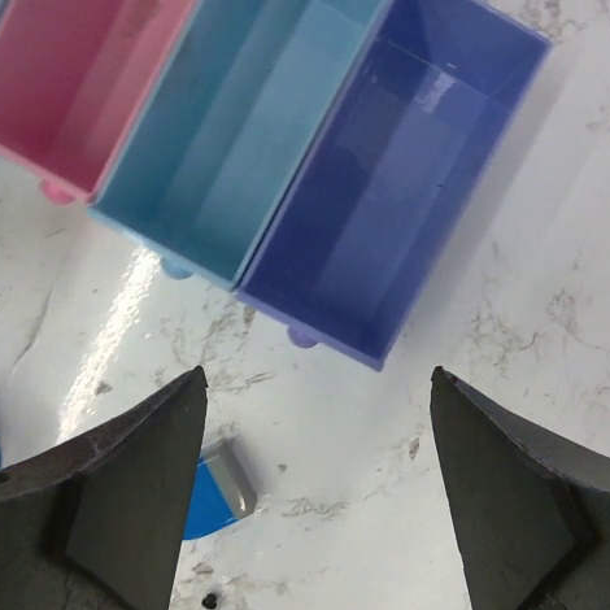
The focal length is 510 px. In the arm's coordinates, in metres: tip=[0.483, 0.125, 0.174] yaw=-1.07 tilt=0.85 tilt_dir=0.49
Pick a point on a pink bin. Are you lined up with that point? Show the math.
Pink bin: pixel (70, 68)
Going straight down, the gripper lands at: (316, 342)
Error right in the image ≈ -0.139 m
Error up in the image ≈ 0.160 m
Image right, in the arm's axes = (cos(yaw), sin(yaw)) = (cos(-1.07), sin(-1.07)) = (0.480, -0.877)
Image up, in the arm's axes = (-sin(yaw), cos(yaw)) = (0.877, 0.480)
Move = error right * image right + error up * image up = -0.139 * (0.480, -0.877) + 0.160 * (0.877, 0.480) = (0.074, 0.199) m
New position = tip + move = (0.483, 0.125) + (0.074, 0.199) = (0.557, 0.324) m
Length of the move = sqrt(0.074^2 + 0.199^2) = 0.212 m
Lined up (within 0.02 m)? 0.212 >= 0.02, so no
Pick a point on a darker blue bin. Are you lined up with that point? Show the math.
Darker blue bin: pixel (410, 135)
Going straight down, the gripper lands at: (316, 342)
Error right in the image ≈ 0.056 m
Error up in the image ≈ 0.121 m
Image right, in the arm's axes = (cos(yaw), sin(yaw)) = (cos(-1.07), sin(-1.07)) = (0.480, -0.877)
Image up, in the arm's axes = (-sin(yaw), cos(yaw)) = (0.877, 0.480)
Move = error right * image right + error up * image up = 0.056 * (0.480, -0.877) + 0.121 * (0.877, 0.480) = (0.133, 0.009) m
New position = tip + move = (0.483, 0.125) + (0.133, 0.009) = (0.616, 0.134) m
Length of the move = sqrt(0.133^2 + 0.009^2) = 0.133 m
Lined up (within 0.02 m)? 0.133 >= 0.02, so no
